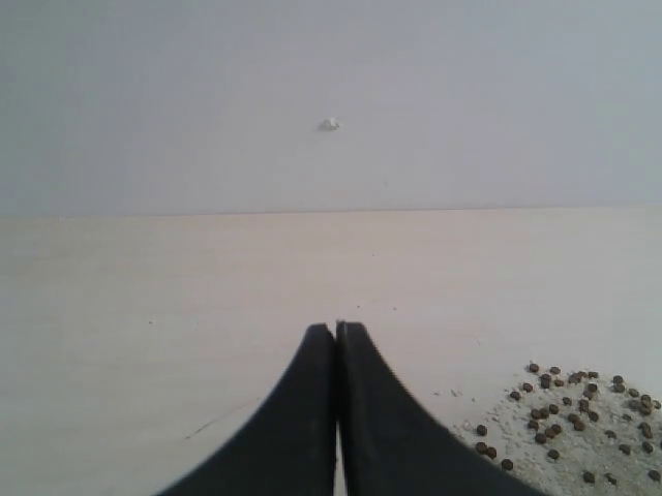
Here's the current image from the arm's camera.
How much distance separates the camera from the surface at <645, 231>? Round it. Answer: 0.73 m or so.
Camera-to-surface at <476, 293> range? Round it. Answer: It's about 0.56 m away.
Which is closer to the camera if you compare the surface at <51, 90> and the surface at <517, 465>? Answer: The surface at <517, 465> is in front.
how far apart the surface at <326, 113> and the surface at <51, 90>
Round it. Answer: Close to 0.31 m.
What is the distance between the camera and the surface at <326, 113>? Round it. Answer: Depth: 0.64 m.
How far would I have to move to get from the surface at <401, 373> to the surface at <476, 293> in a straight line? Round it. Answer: Best guess: 0.16 m.
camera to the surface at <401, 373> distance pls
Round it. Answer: Its depth is about 0.44 m.
